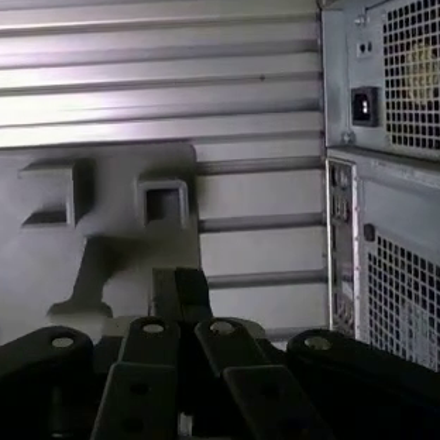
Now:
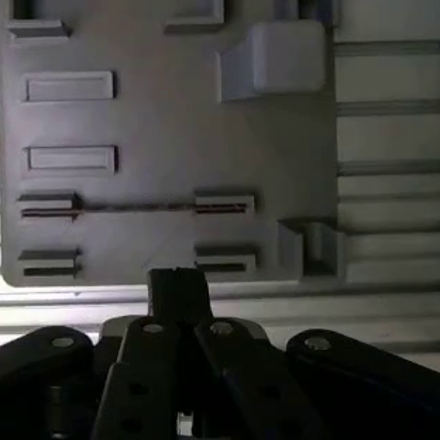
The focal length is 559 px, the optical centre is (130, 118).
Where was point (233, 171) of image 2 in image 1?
hidden
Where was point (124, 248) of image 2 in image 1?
hidden
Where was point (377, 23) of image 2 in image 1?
[240, 200]
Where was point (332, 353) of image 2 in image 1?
on the gripper
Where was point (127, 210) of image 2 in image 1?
hidden
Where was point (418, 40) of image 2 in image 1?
[281, 215]
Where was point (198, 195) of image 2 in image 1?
hidden
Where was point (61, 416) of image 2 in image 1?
on the gripper
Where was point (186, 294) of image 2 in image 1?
on the gripper
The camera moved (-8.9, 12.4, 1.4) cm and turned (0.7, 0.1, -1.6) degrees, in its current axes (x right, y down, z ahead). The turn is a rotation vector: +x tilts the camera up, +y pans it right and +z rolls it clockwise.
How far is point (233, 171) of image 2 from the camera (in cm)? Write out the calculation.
Same point in image 1: hidden, so can't triangulate
Depth by eye: about 35.7 cm
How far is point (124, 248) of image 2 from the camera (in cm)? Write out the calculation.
Same point in image 1: hidden, so can't triangulate
Depth by eye: about 35.6 cm
